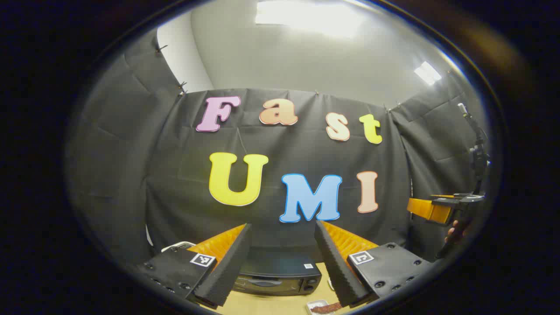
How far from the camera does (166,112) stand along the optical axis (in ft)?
2.646

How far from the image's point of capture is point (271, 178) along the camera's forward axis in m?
0.782

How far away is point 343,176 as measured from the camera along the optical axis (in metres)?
0.808

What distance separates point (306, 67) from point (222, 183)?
89.25 inches

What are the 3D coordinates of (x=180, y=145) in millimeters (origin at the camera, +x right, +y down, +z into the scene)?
(-707, -123, 803)

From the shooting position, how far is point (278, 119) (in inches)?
36.02

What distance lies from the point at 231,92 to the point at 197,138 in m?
0.526

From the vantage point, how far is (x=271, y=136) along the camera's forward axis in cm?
87.1

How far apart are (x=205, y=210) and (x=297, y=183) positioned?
56.7 centimetres

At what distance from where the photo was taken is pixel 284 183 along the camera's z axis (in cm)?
77.5

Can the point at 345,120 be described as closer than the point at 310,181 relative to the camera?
No

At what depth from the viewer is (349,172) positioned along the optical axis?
82.0 centimetres

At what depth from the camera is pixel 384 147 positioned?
909 millimetres

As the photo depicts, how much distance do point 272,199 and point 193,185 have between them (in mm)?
493

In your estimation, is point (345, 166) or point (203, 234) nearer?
point (203, 234)

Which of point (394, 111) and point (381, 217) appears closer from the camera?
point (381, 217)

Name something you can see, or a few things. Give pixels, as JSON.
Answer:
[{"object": "table", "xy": [271, 304]}]

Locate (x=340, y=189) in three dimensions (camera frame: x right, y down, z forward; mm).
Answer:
(360, 199, 780)
